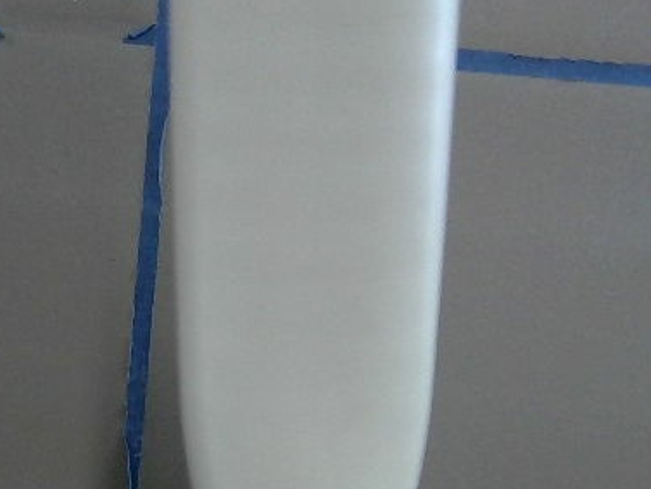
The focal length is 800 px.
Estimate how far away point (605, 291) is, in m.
0.390
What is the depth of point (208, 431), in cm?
12.4
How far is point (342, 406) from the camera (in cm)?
11.9
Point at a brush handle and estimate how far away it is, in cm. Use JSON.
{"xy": [313, 49], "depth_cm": 11.3}
